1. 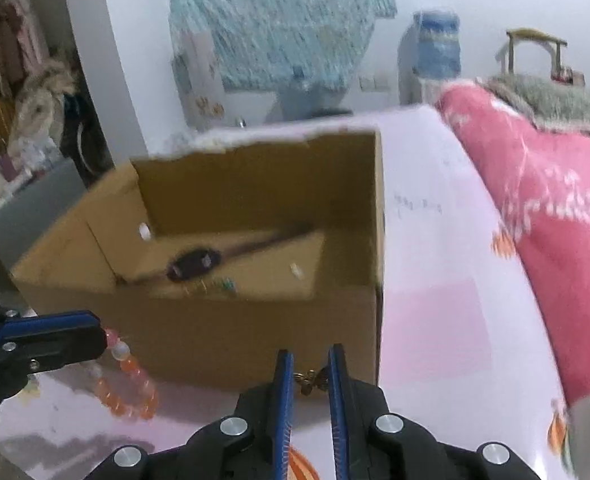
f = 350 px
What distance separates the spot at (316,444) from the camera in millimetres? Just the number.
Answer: 198
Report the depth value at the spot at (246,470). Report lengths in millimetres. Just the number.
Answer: 65
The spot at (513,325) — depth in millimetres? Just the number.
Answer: 222
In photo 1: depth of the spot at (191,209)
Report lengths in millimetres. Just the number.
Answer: 414
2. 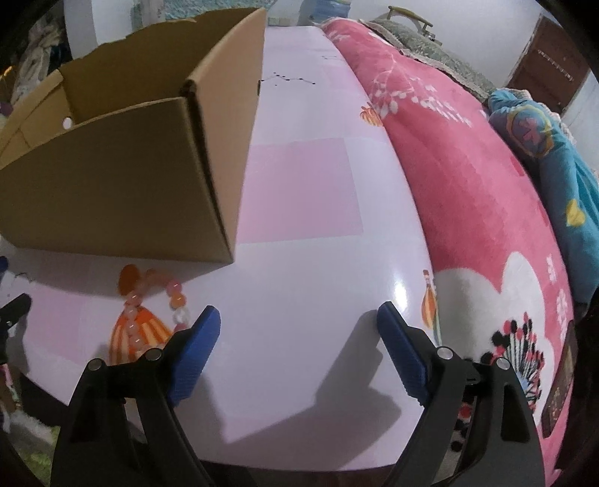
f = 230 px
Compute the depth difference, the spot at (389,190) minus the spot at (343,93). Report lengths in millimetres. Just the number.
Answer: -62
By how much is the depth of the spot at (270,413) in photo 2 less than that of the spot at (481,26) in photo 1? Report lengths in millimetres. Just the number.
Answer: 1428
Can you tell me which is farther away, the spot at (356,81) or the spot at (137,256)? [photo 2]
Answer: spot at (356,81)
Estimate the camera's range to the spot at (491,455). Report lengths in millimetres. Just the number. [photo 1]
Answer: 58
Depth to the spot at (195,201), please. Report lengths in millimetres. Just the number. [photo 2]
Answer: 79
